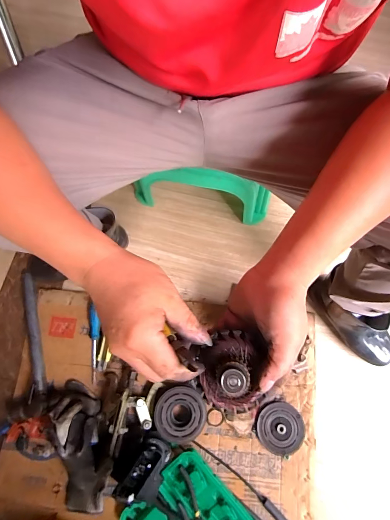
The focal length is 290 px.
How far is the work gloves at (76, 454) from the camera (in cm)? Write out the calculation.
Opposite edges: (71, 380), (82, 513)
Physical size ≈ 27.9 cm
Size in the image = √((82 − 71)² + (513 − 380)²) = 133 px
Distance = focal length × physical size / size in the image = 290 × 27.9 / 133 = 60.8 cm
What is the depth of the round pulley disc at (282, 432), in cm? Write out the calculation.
Opposite edges: (281, 400), (281, 457)
Physical size ≈ 12.6 cm
Size in the image = 457 − 400 = 57 px
Distance = focal length × physical size / size in the image = 290 × 12.6 / 57 = 64.1 cm
